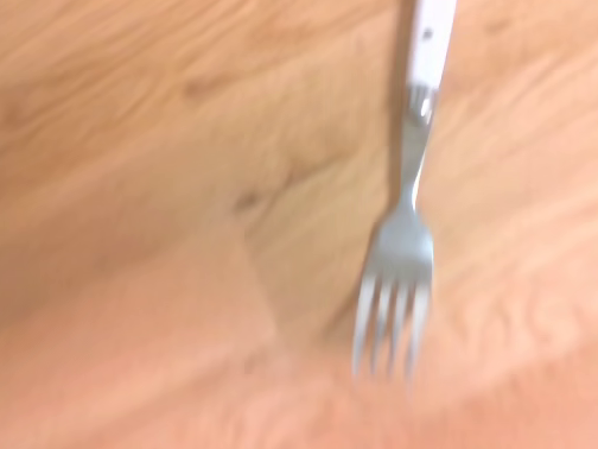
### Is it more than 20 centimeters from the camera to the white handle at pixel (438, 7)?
yes

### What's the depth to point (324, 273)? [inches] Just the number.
11.2

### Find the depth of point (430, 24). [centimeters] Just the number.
28.0

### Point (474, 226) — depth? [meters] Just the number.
0.275

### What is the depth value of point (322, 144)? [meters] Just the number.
0.295

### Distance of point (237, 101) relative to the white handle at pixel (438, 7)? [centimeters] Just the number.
9.2

